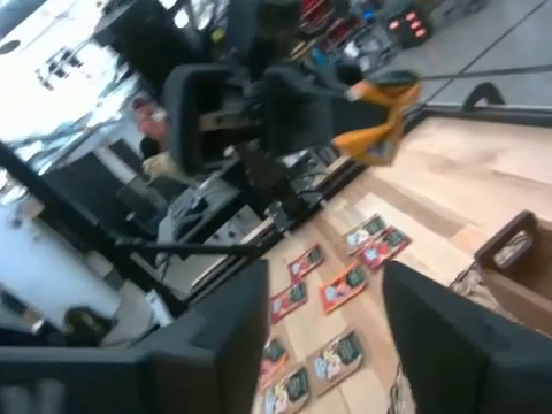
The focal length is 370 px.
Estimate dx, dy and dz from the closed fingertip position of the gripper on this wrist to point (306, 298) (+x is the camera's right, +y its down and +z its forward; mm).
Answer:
(35, 130, 500)

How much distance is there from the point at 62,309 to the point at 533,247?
14.823 ft

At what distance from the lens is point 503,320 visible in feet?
0.22

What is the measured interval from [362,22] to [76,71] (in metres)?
3.27

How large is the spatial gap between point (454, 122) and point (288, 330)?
20.15 inches

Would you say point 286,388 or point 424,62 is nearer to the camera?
point 286,388

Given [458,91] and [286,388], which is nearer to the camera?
[286,388]

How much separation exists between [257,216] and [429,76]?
126.19 inches

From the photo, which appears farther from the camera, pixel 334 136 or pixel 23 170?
pixel 23 170

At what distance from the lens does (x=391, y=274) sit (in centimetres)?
9.8

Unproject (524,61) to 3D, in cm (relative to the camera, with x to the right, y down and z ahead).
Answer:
(178.6, -104.3, 258.9)

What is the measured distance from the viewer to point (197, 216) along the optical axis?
4.096 feet

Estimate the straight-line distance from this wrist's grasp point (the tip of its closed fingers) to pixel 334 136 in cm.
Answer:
14.8

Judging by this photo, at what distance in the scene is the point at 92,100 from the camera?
3.79 metres

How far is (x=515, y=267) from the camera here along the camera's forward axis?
1.144 ft

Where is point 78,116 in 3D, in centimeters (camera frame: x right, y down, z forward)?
(-197.5, -90.4, 381.2)

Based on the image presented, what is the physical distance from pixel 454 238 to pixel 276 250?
0.43 meters

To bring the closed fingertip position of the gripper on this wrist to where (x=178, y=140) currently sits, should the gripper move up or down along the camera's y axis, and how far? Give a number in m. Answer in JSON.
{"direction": "up", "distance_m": 0.058}

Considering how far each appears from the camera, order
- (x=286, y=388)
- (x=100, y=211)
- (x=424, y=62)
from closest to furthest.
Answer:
(x=286, y=388) → (x=424, y=62) → (x=100, y=211)

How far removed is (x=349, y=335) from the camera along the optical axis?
1.573 feet

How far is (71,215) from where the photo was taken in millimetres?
776

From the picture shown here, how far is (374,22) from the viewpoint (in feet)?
14.90

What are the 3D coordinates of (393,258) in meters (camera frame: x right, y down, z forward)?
(0.173, 0.075, 0.539)

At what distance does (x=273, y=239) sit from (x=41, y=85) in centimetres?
382.6

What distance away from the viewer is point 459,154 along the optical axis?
2.061ft

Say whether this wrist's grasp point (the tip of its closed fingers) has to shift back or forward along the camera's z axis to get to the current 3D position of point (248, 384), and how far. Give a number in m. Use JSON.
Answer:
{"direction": "back", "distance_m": 0.027}

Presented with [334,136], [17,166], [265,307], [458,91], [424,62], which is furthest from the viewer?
[424,62]
